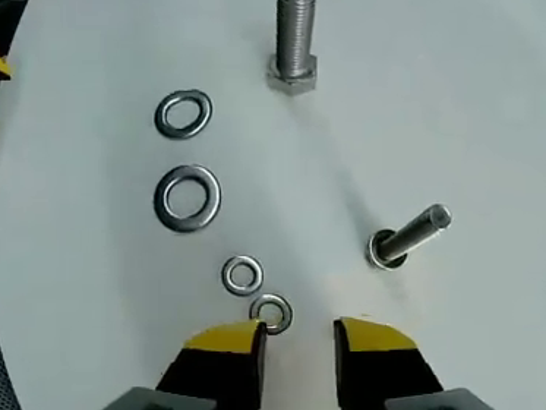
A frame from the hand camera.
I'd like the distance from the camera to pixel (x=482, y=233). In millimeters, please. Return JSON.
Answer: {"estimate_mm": 146}
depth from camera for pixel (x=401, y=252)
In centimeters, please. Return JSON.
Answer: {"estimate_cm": 12.0}
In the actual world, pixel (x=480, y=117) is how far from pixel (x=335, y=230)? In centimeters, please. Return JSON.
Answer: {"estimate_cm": 13.5}
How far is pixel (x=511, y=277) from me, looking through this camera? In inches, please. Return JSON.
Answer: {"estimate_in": 5.4}
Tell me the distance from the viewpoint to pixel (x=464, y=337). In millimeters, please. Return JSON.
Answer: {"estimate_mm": 127}
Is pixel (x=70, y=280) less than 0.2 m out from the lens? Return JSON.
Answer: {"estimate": true}
